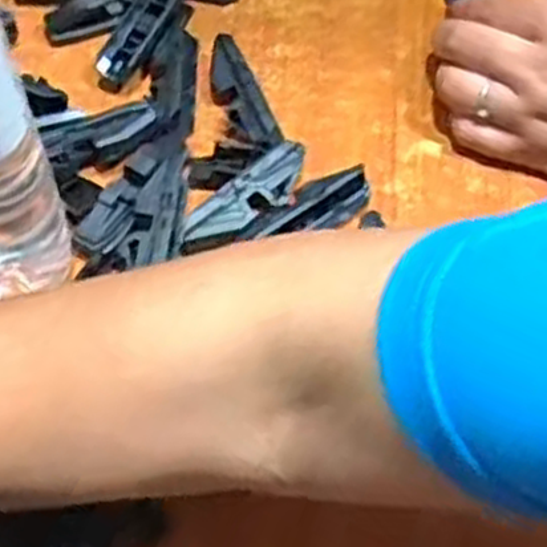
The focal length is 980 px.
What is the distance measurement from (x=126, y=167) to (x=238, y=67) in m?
0.08

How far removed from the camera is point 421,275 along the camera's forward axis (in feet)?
0.85

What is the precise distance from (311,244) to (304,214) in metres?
0.15

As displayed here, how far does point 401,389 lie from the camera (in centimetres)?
26.1

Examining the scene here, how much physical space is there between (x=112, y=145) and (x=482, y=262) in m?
0.26

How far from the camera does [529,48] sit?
0.44 meters

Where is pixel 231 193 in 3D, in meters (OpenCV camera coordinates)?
(-0.019, -0.037, 0.448)

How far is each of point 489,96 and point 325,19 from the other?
119 millimetres

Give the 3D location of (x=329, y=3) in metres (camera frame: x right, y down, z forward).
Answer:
(0.032, -0.151, 0.539)

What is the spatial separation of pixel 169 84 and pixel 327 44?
0.304 ft

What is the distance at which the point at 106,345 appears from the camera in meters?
0.29

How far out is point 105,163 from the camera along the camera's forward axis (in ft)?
1.55

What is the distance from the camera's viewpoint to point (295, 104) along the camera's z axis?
0.50m

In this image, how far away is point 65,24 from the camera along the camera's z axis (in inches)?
20.45

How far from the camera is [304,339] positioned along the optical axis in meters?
0.28

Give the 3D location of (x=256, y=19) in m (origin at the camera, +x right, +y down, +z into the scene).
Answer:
(-0.009, -0.140, 0.531)

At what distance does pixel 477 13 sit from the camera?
47.0 centimetres

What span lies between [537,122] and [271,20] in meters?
0.16
